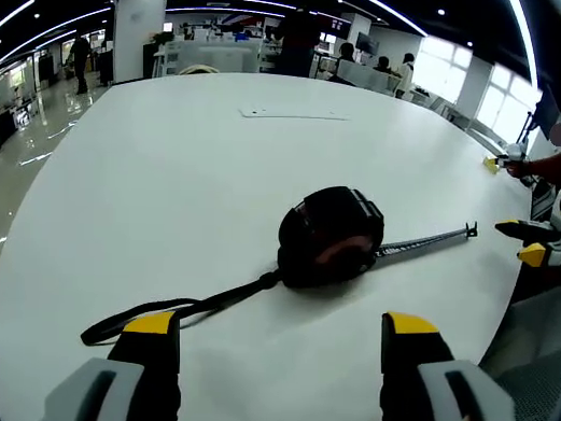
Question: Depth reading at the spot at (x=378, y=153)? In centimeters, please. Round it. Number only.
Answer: 45

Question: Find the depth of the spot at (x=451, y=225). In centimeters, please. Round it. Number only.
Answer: 30

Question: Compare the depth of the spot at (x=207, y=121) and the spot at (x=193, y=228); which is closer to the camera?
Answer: spot at (x=193, y=228)

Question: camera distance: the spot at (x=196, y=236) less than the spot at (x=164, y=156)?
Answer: yes

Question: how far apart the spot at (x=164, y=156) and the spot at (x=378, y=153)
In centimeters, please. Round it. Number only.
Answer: 41

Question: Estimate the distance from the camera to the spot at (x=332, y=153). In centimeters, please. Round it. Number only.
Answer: 40

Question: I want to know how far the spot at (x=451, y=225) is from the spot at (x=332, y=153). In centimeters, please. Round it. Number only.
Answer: 25

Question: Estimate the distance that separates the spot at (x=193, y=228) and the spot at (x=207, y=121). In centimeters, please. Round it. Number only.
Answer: 29

